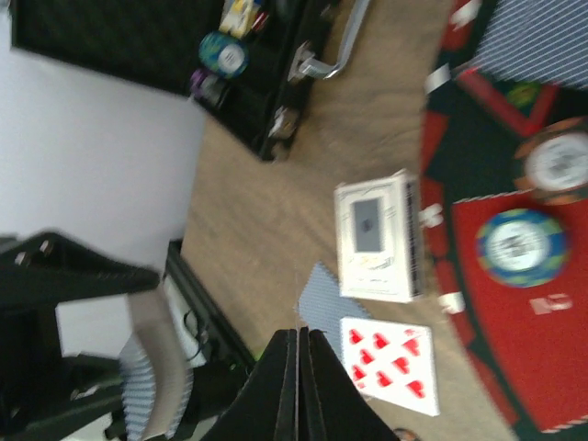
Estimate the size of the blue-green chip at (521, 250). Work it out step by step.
Real size ≈ 4.2 cm
Endpoints: (517, 210), (526, 286)
Apparent size = sqrt((526 - 517)^2 + (286 - 210)^2) = 77 px
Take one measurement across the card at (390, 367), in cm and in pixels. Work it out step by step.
Real size ≈ 6.3 cm
Endpoints: (390, 322), (390, 401)
Apparent size = 401 - 322 = 79 px
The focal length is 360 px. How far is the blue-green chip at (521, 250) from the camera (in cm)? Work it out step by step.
Distance = focal length * real size / apparent size = 360 * 4.2 / 77 = 19.6 cm
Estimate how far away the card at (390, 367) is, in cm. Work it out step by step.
Distance = focal length * real size / apparent size = 360 * 6.3 / 79 = 28.7 cm
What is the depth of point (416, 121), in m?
0.260
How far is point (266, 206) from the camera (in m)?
0.413
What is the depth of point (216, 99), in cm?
44.3
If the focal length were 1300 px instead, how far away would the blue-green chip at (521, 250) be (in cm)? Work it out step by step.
Distance = focal length * real size / apparent size = 1300 * 4.2 / 77 = 70.9 cm
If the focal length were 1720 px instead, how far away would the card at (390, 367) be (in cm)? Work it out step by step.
Distance = focal length * real size / apparent size = 1720 * 6.3 / 79 = 137.2 cm
